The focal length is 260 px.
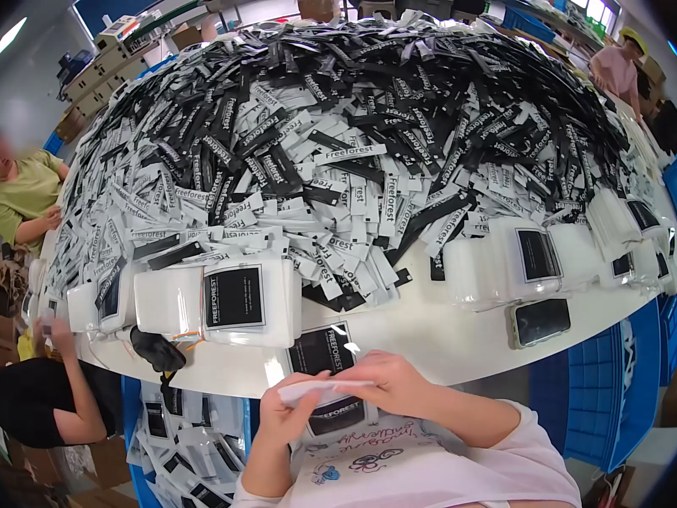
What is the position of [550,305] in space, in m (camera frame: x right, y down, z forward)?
(0.397, 0.095, 0.360)

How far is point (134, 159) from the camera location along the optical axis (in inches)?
16.03

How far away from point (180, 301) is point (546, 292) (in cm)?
57.9

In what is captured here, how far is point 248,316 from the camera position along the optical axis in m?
0.324

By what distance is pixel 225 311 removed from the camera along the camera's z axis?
12.86 inches

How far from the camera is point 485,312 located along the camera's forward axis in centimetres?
38.2

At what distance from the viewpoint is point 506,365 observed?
340 millimetres

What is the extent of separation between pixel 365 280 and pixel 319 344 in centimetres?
14.1

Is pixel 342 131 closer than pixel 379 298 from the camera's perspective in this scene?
No

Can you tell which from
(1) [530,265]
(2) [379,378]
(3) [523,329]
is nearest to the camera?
(2) [379,378]

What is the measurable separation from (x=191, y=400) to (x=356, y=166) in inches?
24.34

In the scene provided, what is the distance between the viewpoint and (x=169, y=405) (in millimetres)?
461

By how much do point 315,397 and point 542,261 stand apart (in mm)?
390

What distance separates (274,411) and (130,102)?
2.947 ft

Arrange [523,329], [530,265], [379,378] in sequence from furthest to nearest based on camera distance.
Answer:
1. [523,329]
2. [530,265]
3. [379,378]

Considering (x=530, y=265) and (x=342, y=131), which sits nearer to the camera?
(x=530, y=265)

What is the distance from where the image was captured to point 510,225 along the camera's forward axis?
0.334 metres

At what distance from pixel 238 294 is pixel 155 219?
0.840ft

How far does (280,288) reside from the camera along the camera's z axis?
343 millimetres

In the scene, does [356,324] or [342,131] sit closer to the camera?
[356,324]

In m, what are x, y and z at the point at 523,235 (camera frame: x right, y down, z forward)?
(0.288, -0.028, 0.329)

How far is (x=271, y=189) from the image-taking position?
1.302 ft

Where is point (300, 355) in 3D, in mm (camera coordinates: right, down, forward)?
(-60, 161, 389)
